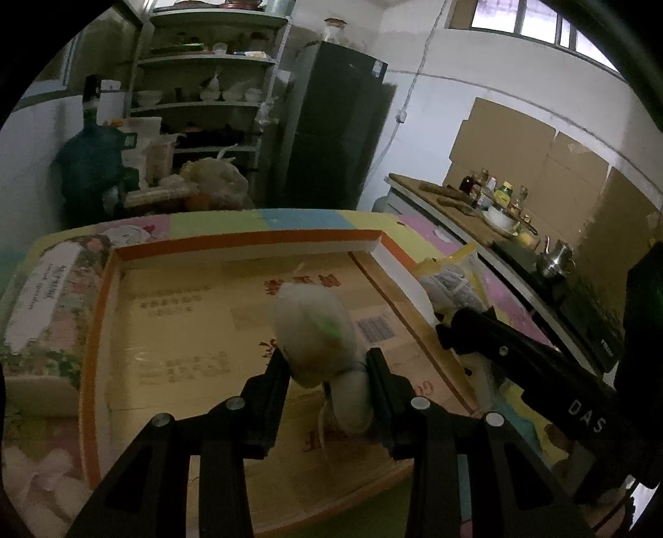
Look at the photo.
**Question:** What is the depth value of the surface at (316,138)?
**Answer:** I'd estimate 157.1 cm.

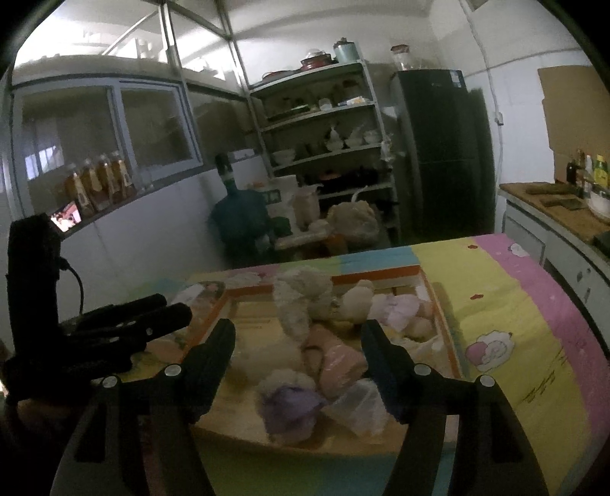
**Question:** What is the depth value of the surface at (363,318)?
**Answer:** I'd estimate 24.1 cm.

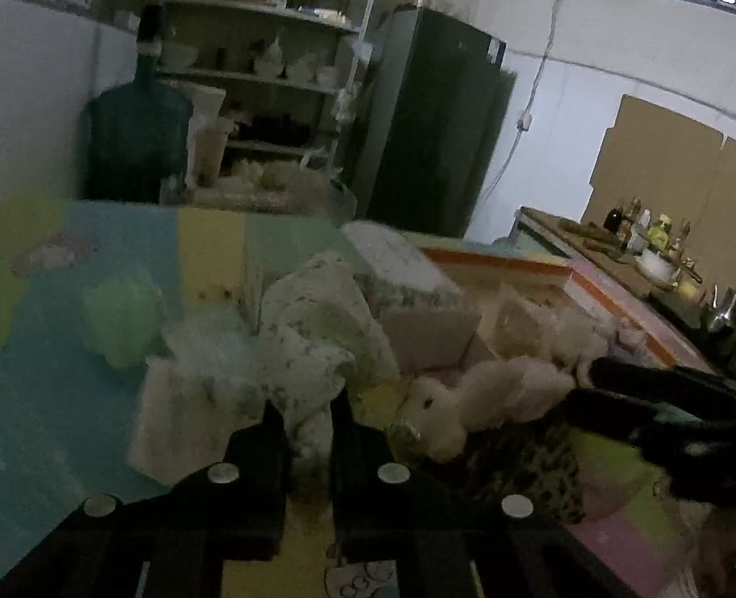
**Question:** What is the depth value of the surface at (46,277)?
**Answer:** I'd estimate 24.5 cm.

